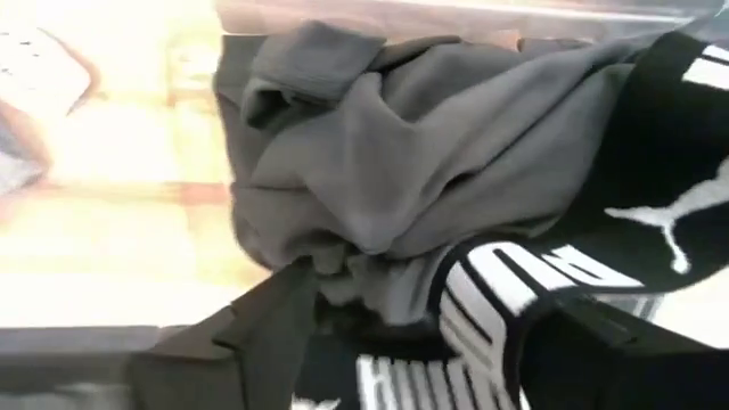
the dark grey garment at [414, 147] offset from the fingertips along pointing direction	43 millimeters
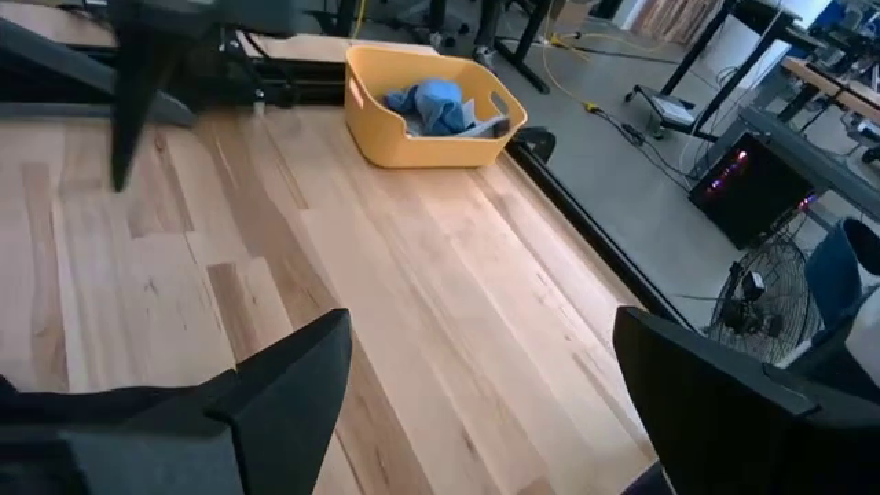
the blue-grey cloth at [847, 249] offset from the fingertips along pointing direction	128 millimeters
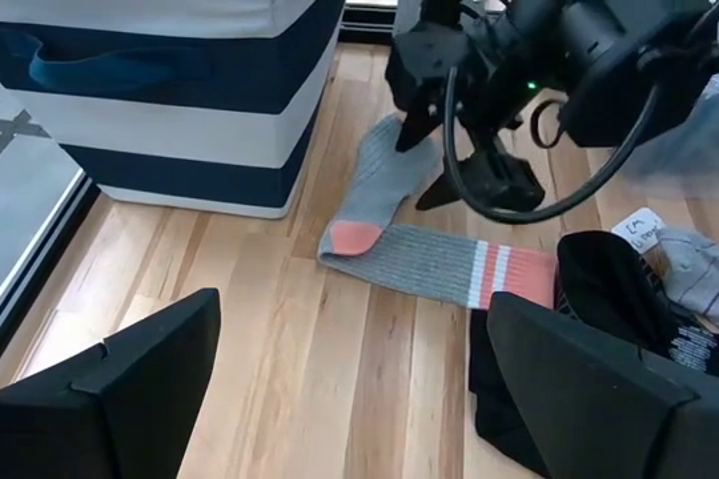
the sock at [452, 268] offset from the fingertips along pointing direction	306 millimeters
